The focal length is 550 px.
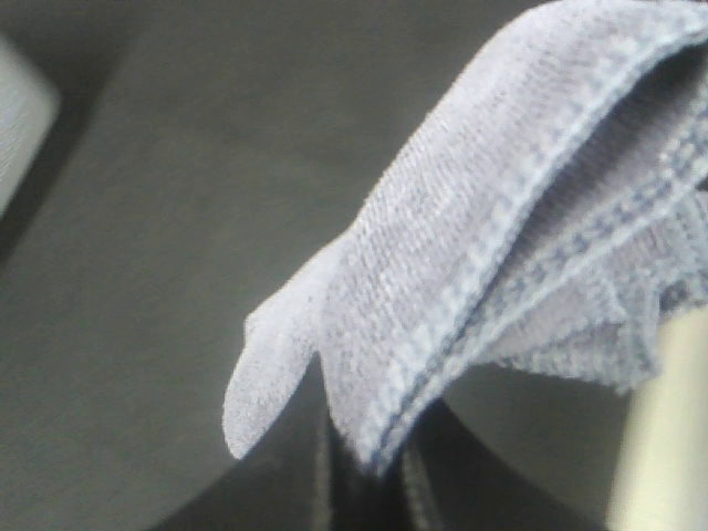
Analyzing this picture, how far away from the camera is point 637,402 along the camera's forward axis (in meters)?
0.412

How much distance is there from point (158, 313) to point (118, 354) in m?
0.050

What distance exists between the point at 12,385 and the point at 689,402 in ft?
1.886

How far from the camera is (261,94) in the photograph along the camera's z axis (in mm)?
585

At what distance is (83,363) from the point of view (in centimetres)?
51.7

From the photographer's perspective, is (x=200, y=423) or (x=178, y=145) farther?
(x=178, y=145)

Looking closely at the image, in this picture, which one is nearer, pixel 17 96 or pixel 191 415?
pixel 191 415

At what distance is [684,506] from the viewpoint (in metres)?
0.382

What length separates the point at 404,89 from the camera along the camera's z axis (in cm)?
55.1

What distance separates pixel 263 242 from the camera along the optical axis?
1.713ft

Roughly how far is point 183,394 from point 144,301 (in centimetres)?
10.0

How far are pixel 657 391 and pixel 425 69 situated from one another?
1.154 ft

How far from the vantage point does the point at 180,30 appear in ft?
2.105

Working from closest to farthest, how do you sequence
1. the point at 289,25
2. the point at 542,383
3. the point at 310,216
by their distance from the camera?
the point at 542,383 < the point at 310,216 < the point at 289,25

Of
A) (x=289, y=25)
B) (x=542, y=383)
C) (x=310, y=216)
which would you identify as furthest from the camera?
(x=289, y=25)

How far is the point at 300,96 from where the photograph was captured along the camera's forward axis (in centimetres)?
57.4

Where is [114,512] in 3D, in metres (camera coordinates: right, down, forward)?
(-0.198, 0.220, 0.462)

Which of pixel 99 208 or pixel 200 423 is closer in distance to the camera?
pixel 200 423

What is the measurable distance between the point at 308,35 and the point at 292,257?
25.3 centimetres

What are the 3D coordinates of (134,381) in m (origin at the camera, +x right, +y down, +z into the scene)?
(-0.197, 0.121, 0.499)

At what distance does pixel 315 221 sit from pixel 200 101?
202 millimetres

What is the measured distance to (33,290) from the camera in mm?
557

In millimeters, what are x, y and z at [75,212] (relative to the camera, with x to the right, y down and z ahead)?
(-289, -35, 580)
